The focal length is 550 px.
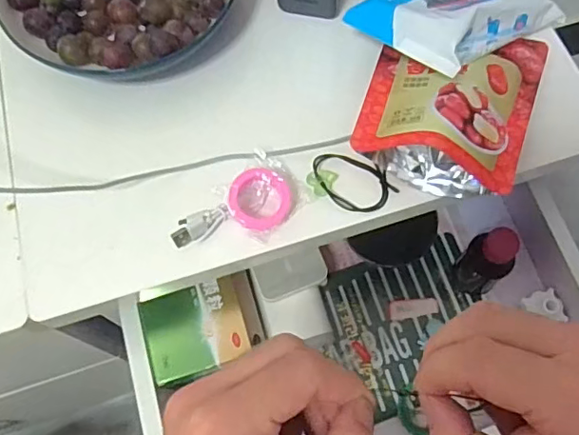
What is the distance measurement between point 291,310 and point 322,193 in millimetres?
141

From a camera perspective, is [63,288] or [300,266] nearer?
[63,288]

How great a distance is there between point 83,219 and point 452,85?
0.992 feet

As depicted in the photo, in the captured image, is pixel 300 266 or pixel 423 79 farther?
pixel 300 266

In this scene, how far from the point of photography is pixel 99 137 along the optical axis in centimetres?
48.6

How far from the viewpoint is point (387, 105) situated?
42.7 centimetres

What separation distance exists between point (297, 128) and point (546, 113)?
0.228 m

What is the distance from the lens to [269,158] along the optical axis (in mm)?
432

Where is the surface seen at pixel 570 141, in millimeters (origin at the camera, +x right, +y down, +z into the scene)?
(226, -61, 420)

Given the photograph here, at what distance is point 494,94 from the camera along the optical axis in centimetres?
42.1

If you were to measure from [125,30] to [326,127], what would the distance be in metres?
0.196

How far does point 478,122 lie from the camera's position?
403mm

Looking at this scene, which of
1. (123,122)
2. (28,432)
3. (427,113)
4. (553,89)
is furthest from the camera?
(28,432)

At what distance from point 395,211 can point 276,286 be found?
146mm

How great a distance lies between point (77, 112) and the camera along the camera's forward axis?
1.596ft

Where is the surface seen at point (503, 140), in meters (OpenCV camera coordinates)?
(0.165, -0.059, 0.408)

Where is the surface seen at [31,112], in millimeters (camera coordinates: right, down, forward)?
(-211, -87, 482)

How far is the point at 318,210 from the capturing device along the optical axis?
421 mm

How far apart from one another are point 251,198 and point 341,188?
6.9 cm

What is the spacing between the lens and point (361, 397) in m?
0.240

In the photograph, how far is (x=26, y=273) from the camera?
420 millimetres

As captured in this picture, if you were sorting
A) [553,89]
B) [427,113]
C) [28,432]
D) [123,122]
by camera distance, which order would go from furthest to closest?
[28,432], [123,122], [553,89], [427,113]

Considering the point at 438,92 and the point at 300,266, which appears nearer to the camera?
the point at 438,92
